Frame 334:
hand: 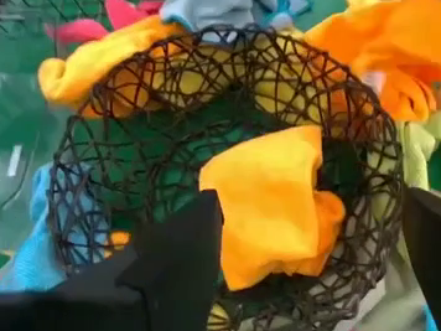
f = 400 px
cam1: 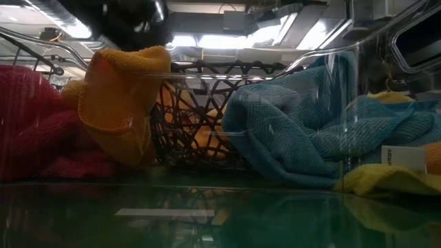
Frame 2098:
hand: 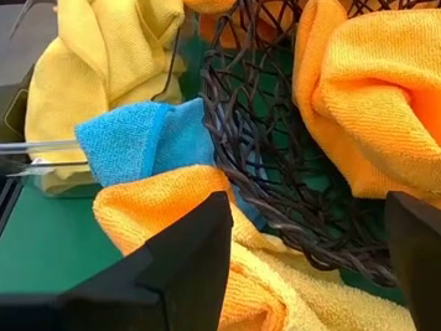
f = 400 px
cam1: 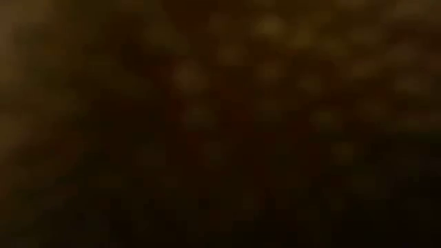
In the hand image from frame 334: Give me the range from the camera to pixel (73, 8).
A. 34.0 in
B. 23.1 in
B
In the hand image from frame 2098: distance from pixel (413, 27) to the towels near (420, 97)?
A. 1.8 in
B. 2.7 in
A
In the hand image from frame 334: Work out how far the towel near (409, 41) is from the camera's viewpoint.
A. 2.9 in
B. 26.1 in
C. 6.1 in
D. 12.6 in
D
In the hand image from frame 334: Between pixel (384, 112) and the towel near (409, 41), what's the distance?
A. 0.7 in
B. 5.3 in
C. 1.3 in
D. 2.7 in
D
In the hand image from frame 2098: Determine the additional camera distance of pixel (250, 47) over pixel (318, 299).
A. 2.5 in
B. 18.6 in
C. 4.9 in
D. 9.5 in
C
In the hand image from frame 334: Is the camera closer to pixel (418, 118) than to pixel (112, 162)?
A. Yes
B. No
A
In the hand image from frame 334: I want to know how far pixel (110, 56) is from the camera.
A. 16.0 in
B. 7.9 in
A
